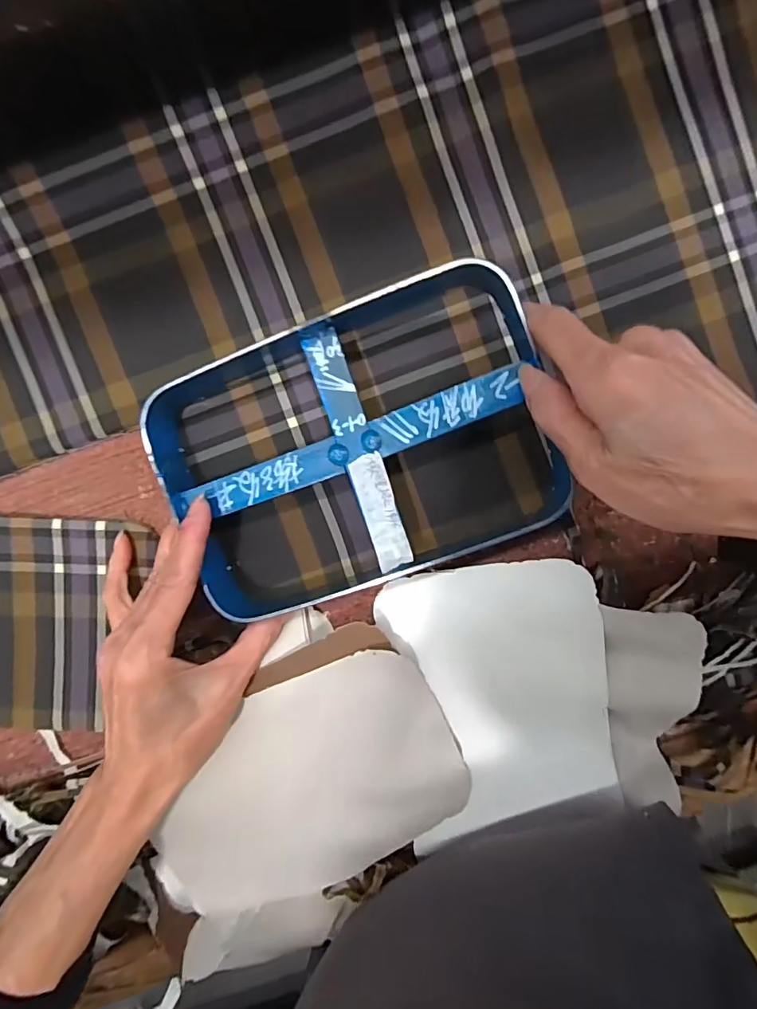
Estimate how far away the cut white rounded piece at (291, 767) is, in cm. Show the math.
Endpoints: (158, 865), (452, 731)
Physical span ≈ 20.0 cm
Span in pixels = √((452 - 158)² + (865 - 731)²) = 323 px
Focal length ≈ 480 px
Depth = focal length · physical span / span in pixels = 480 · 20.0 / 323 = 29.7 cm
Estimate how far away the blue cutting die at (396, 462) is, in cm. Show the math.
Endpoints: (165, 497), (539, 357)
Physical span ≈ 21.8 cm
Span in pixels = √((539 - 165)² + (497 - 357)²) = 399 px
Depth = focal length · physical span / span in pixels = 480 · 21.8 / 399 = 26.2 cm
